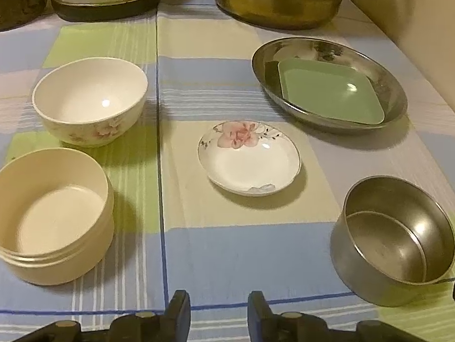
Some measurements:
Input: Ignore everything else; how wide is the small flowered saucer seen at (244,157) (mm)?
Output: 104
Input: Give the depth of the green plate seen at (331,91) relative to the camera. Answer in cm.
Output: 47.9
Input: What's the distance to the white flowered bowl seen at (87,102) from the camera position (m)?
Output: 0.388
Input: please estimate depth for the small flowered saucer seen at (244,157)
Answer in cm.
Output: 38.6
